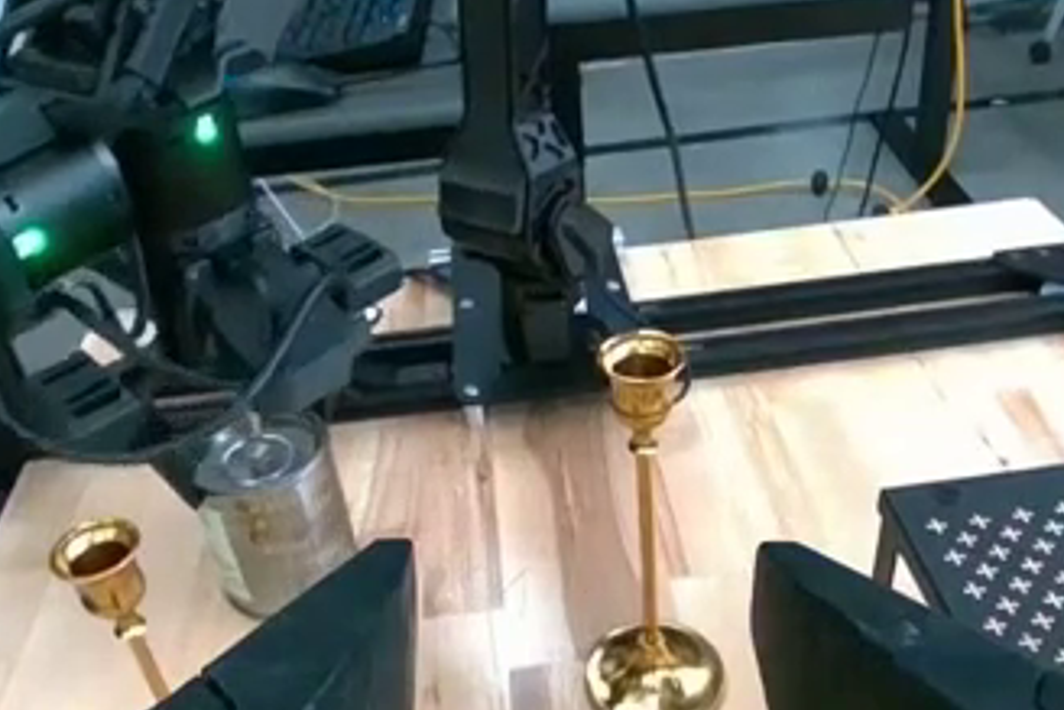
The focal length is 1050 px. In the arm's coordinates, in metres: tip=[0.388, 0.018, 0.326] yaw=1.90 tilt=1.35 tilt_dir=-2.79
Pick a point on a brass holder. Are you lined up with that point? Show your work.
Brass holder: at (653, 669)
Where the gripper would land if lowered straight down: below the image
Gap right in the image ≈ 0.021 m
Gap up in the image ≈ 0.268 m
Image right, in the arm's axes = (cos(yaw), sin(yaw)) = (cos(1.90), sin(1.90)) = (-0.323, 0.946)
Image up, in the arm's axes = (-sin(yaw), cos(yaw)) = (-0.946, -0.323)
Move = gap right × image right + gap up × image up = 0.021 × (-0.323, 0.946) + 0.268 × (-0.946, -0.323) = (-0.260, -0.067) m
Target = tip + move = (0.388, 0.018) + (-0.260, -0.067) = (0.128, -0.049) m
Length of the move = √((-0.260)² + (-0.067)²) = 0.268 m
Lined up (within 0.02 m)? 0.268 ≥ 0.02, so no
